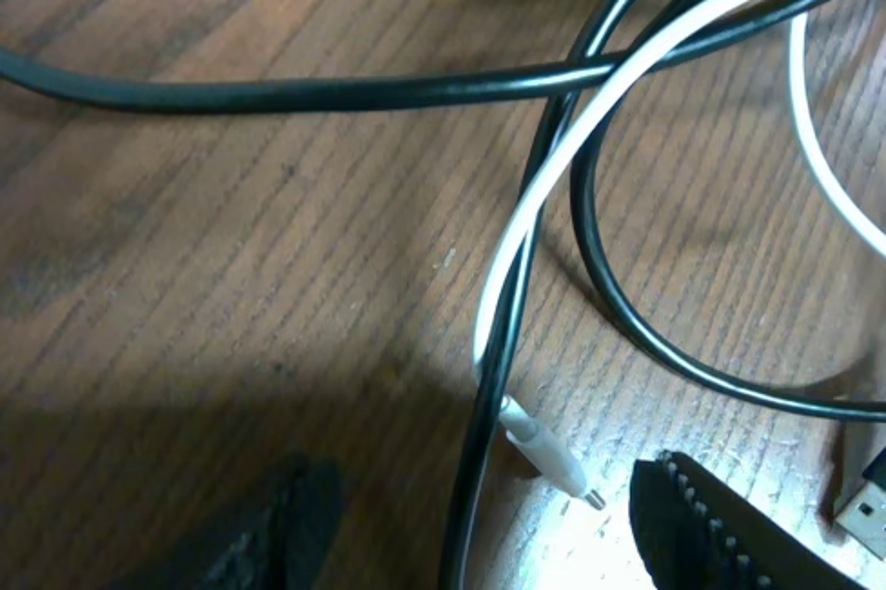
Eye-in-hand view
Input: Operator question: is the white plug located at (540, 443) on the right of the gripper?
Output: Yes.
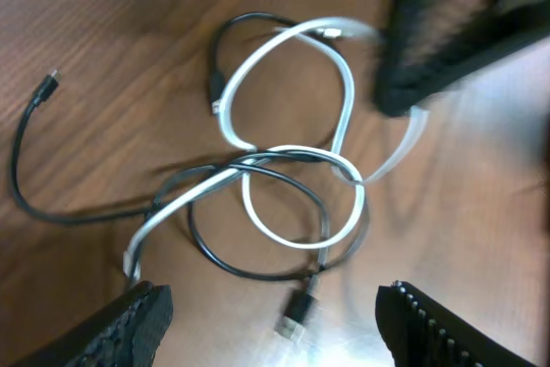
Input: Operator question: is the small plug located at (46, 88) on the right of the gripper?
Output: No.
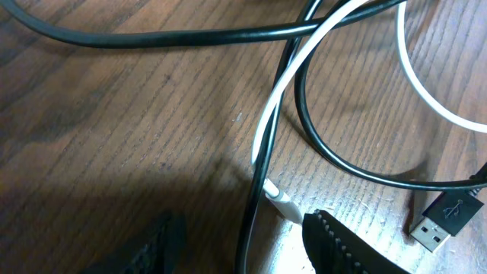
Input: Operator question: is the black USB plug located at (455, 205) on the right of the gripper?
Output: Yes.
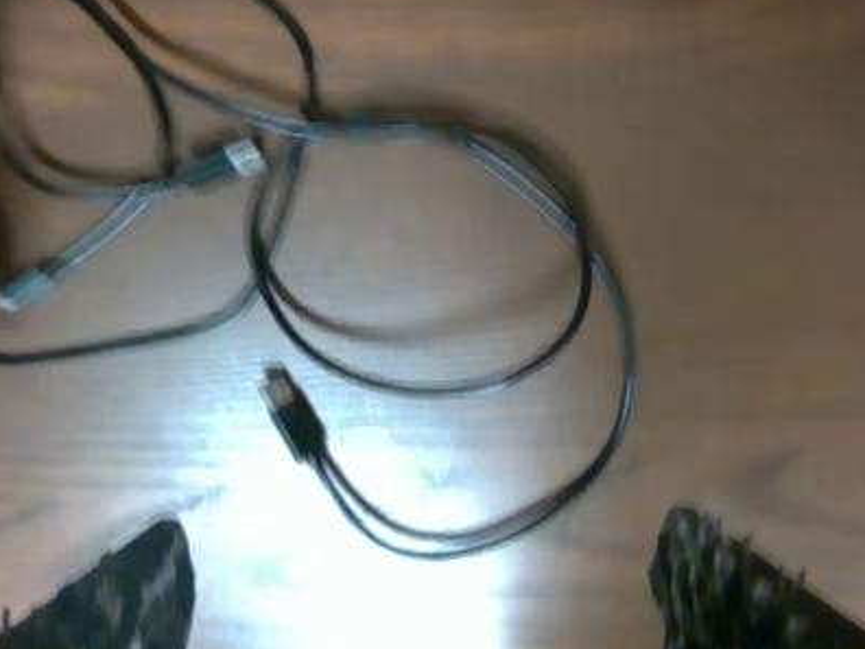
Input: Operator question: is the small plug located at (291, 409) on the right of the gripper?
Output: No.
